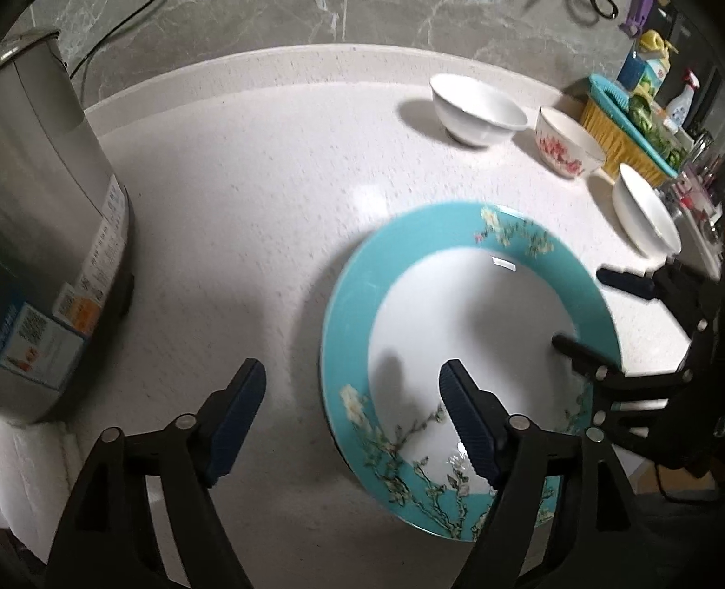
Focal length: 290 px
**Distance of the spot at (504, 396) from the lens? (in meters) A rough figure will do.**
0.17 meters from the camera.

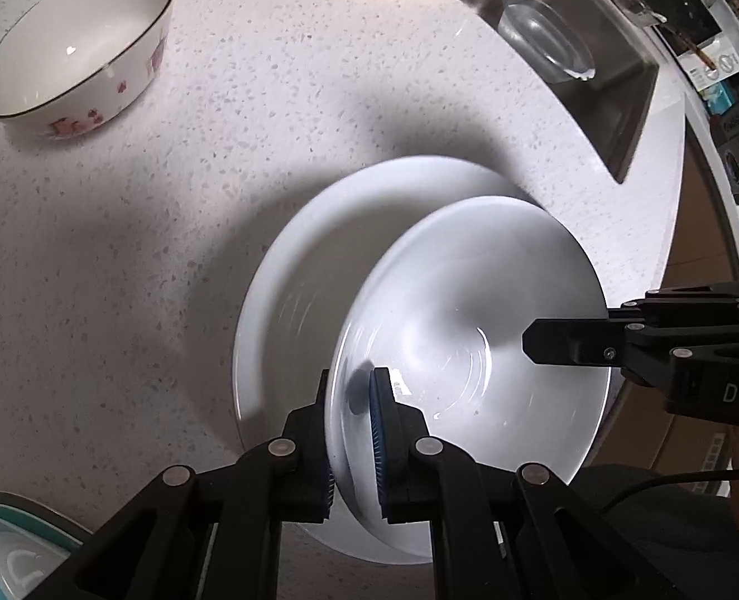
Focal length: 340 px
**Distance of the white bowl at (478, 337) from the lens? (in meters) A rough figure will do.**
0.15 meters from the camera.

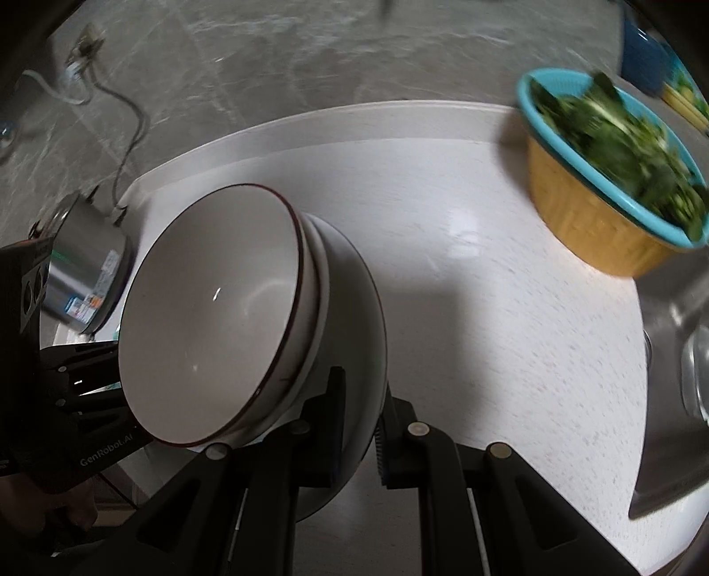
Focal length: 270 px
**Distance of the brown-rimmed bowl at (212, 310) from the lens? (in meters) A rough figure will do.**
0.15 meters from the camera.

